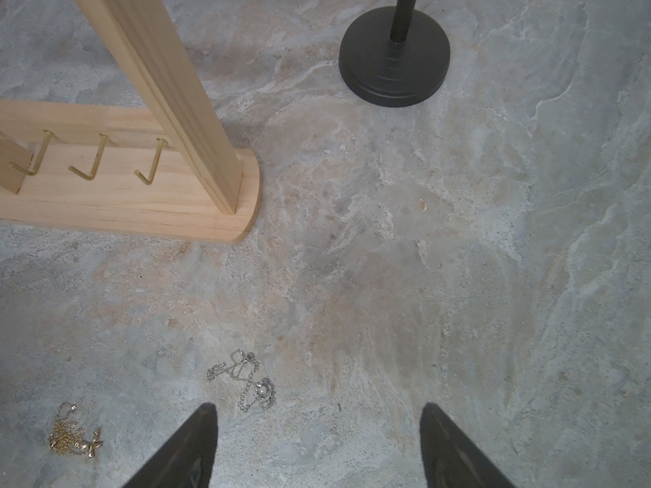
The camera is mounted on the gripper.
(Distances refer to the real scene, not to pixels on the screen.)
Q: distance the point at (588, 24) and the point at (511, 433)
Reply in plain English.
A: Roughly 0.417 m.
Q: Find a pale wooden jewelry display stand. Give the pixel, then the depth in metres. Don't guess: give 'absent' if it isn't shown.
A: (123, 199), 0.251 m
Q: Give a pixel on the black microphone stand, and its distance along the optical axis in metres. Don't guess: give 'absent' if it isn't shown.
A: (394, 63), 0.298 m
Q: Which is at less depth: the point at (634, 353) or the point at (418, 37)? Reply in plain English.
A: The point at (634, 353), by the look of it.
